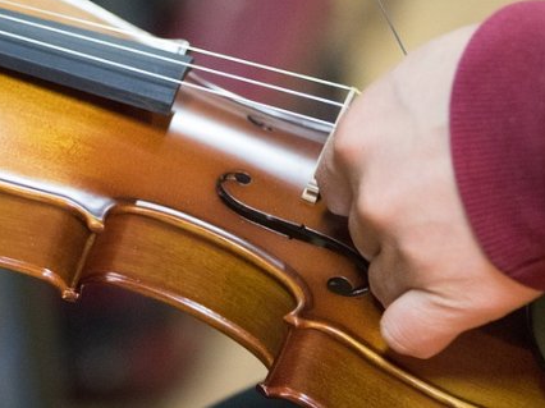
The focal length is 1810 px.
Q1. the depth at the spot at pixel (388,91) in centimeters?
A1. 48 centimeters.

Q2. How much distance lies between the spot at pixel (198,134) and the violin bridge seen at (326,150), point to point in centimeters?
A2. 5 centimeters.

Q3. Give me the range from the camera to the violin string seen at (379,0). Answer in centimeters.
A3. 55 centimeters.

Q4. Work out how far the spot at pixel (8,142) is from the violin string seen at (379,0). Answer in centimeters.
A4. 12 centimeters.

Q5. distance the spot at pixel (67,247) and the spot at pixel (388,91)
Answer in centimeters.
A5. 10 centimeters.

